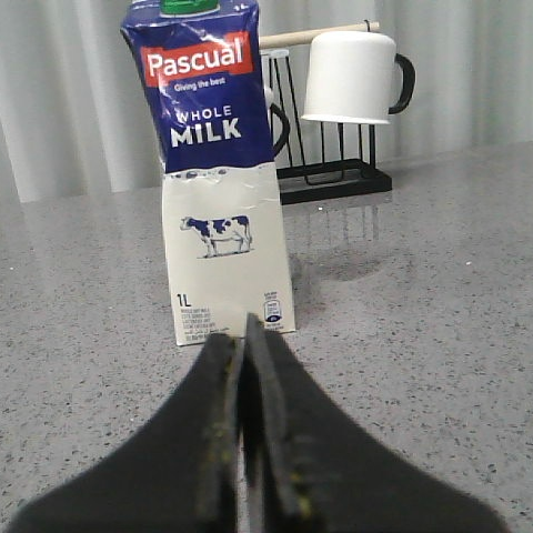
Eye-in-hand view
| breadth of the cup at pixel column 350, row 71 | 8.5 cm. |
